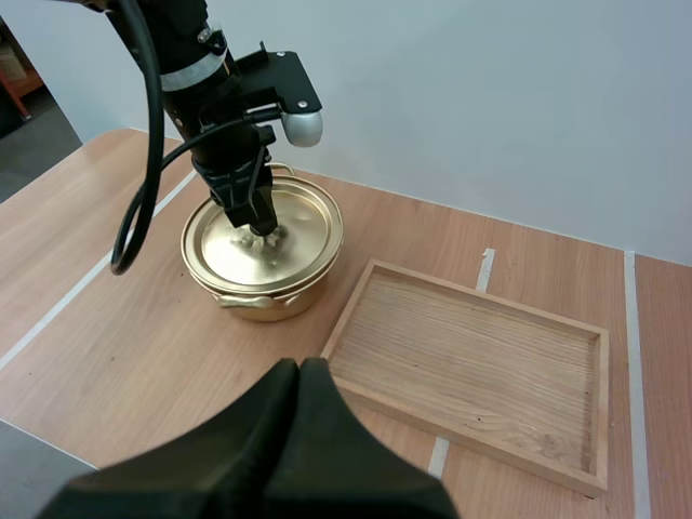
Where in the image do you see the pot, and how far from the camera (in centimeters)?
(260,297), 39.9 centimeters

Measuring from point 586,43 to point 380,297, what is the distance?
12.55 inches

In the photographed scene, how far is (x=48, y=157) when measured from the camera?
75.63 inches

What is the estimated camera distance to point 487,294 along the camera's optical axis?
460mm

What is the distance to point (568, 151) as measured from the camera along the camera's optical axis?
46.7 cm

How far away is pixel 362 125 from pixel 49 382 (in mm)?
456

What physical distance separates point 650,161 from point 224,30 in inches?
20.11

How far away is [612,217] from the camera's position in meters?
0.506

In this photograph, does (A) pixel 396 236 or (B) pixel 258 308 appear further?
(A) pixel 396 236

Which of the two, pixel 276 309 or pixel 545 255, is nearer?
pixel 276 309

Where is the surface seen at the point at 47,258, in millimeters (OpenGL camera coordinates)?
(-386, 5, -532)

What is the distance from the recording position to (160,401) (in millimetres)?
408

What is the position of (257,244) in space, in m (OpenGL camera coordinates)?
(-0.096, 0.019, -0.442)

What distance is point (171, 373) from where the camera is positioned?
0.428 metres

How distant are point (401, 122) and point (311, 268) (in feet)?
0.752

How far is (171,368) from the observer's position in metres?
0.432

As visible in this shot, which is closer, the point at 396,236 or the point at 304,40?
the point at 304,40

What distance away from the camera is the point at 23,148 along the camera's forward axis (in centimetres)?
197.0
